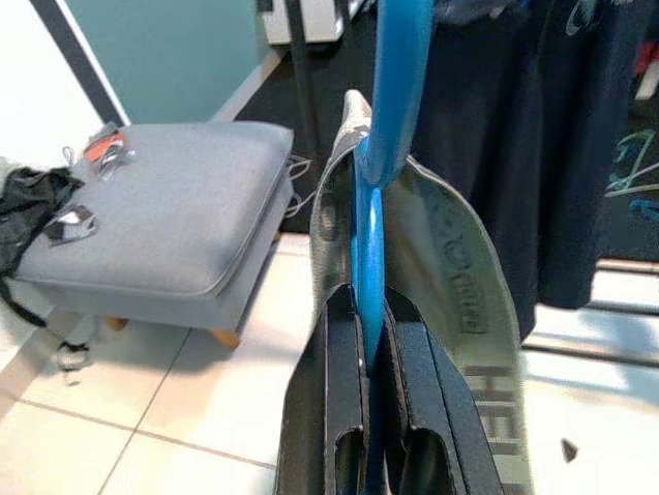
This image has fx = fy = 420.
Query: Q: distance between the point at (x=583, y=289) and the garment at (x=454, y=299)?
a) 521 millimetres b) 2413 millimetres c) 1121 millimetres d) 242 millimetres
Result: a
Query: Is the garment at (x=454, y=299) farther from the camera than the point at (x=55, y=91), or is it the other way around?
a) the point at (x=55, y=91) b) the garment at (x=454, y=299)
Result: a
Query: closer to camera: the point at (x=500, y=385) or the point at (x=562, y=446)?
a) the point at (x=500, y=385) b) the point at (x=562, y=446)
Result: a
Query: Distance from camera: which is greater, the point at (x=605, y=38) or the point at (x=384, y=132)?
a) the point at (x=384, y=132) b) the point at (x=605, y=38)
Result: b
Query: Distance of the point at (x=441, y=462) from the lens?
a) 14 millimetres b) 135 millimetres c) 29 millimetres d) 63 millimetres
Result: d
Query: Estimate the camera's range to the point at (x=583, y=289).
a) 261 millimetres b) 1155 millimetres c) 549 millimetres d) 2430 millimetres
Result: c
Query: What distance separates the point at (x=605, y=38) from the point at (x=55, y=91)?
a) 781 millimetres b) 1140 millimetres c) 1664 millimetres d) 2429 millimetres
Result: b
Query: How far from the point at (x=562, y=446) is the point at (x=441, y=462)?
a) 593 millimetres b) 887 millimetres
Result: b
